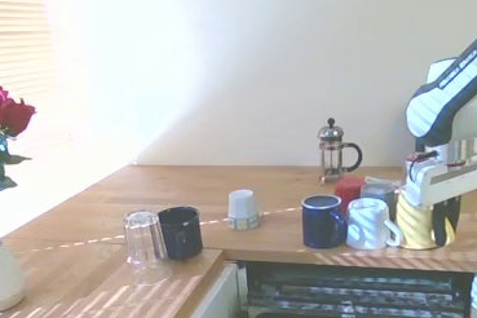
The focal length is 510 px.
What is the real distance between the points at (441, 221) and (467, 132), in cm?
23.2
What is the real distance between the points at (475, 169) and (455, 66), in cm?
31.5
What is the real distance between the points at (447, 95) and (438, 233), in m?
0.345
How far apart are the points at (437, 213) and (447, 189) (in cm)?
5.7
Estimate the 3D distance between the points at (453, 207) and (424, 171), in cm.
12.7
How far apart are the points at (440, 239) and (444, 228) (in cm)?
3.3
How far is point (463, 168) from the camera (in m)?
0.968
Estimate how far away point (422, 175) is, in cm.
91.3
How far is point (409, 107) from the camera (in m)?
0.822
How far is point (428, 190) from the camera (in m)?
0.931
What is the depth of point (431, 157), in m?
0.930
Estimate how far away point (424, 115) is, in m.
0.792
